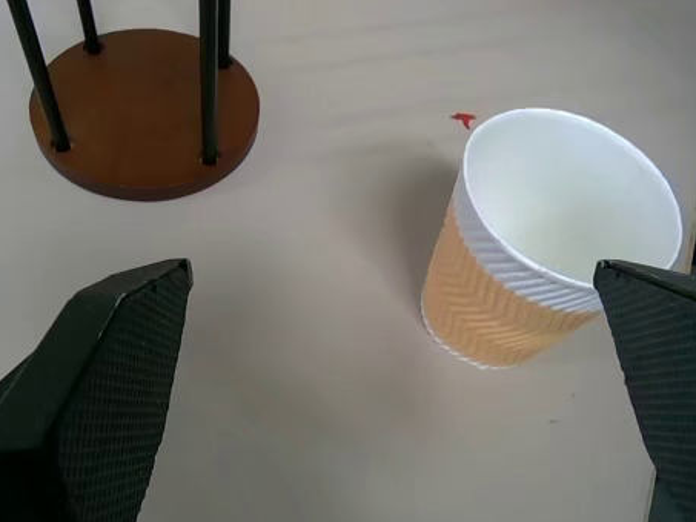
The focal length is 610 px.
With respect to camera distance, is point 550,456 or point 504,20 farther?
point 504,20

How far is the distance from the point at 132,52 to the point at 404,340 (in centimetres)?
20.0

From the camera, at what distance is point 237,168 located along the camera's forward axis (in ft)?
0.949

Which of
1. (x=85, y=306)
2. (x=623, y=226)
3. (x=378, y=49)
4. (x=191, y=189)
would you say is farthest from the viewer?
(x=378, y=49)

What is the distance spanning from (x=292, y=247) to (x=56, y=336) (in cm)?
20.1

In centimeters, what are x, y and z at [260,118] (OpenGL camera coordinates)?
(-4.5, 7.3, -30.7)

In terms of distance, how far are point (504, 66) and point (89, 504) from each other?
34.3cm

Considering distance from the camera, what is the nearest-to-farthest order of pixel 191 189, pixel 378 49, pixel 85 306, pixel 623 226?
pixel 85 306
pixel 623 226
pixel 191 189
pixel 378 49

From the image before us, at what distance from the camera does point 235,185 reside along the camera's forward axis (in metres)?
0.284

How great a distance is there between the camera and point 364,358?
25.0cm

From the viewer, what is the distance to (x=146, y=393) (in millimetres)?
83

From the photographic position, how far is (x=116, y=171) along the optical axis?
0.865 ft

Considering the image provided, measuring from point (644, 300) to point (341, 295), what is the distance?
0.177 metres

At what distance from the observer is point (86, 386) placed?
0.214ft

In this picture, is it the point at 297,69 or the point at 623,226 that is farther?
the point at 297,69

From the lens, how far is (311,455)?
225mm

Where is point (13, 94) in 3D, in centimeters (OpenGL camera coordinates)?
(-16.8, 8.4, -29.2)

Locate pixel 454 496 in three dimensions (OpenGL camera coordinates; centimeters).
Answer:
(3.9, -8.7, -22.8)

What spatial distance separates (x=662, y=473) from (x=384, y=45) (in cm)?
30.6

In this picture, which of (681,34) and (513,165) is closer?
(513,165)

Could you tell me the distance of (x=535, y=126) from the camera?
21.0cm

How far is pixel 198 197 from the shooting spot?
0.278 metres

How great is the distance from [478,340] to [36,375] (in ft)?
0.613
